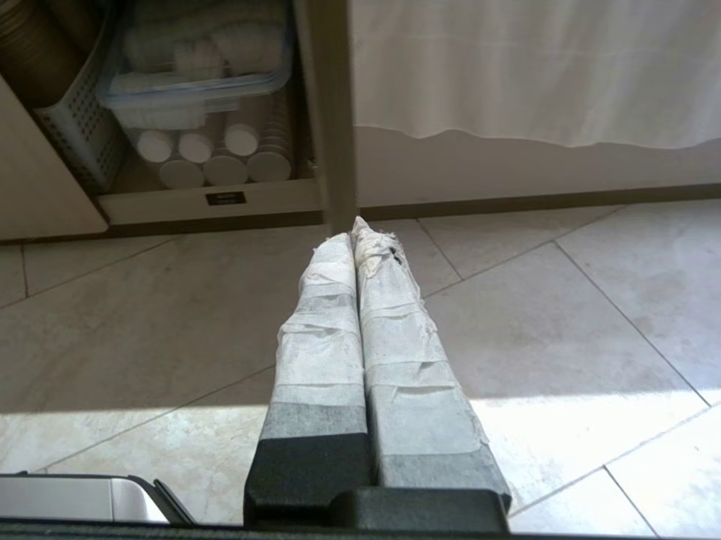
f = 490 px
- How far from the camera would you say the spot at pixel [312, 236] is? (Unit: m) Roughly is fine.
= 0.91
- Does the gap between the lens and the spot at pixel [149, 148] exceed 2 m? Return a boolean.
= False
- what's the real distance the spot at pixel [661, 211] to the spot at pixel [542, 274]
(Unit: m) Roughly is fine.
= 0.27
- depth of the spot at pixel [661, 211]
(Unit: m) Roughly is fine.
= 0.92
